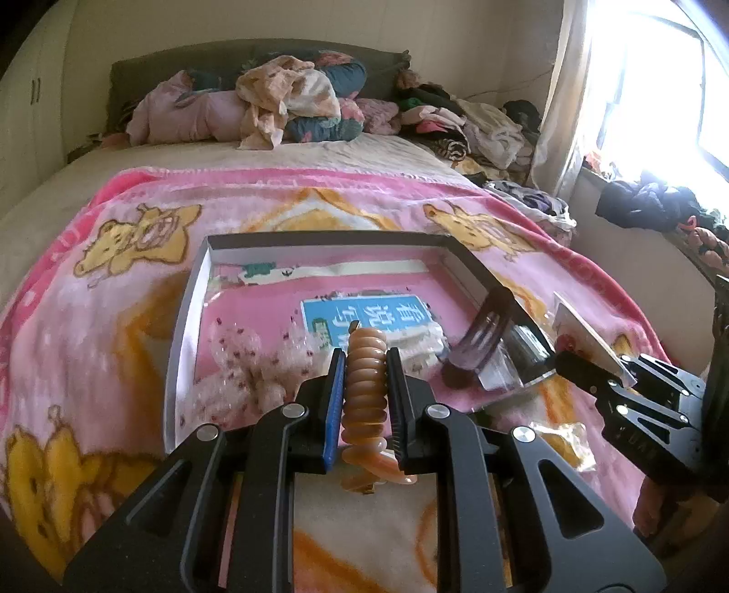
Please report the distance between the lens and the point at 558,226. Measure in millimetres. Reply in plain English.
From where the picture was taken, the point at 558,226 is about 1088 mm away.
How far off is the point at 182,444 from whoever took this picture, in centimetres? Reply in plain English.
In this image, the depth of the point at 182,444 is roughly 5.5 cm.
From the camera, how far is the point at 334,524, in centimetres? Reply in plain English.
Seen from the camera, the point at 334,524 lies at a depth of 11.8 cm.
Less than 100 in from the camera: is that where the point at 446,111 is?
Yes
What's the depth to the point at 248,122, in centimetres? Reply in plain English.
The point at 248,122 is at a depth of 81.7 cm.
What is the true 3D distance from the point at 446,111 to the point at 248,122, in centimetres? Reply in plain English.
A string stretched from the point at 446,111 to the point at 248,122 would measure 109.2 cm.
